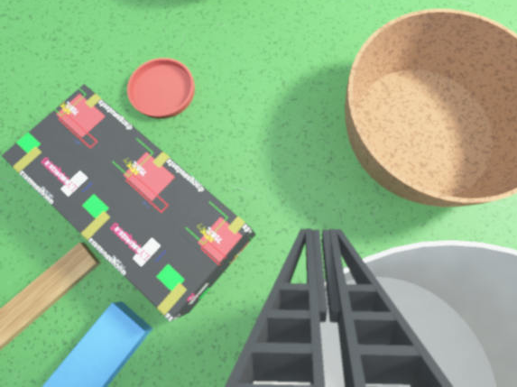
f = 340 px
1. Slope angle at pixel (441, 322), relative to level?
About 0°.
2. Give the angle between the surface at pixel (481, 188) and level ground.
About 72°.
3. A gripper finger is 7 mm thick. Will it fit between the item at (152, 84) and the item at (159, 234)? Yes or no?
Yes.
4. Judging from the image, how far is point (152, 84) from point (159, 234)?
About 134 mm.
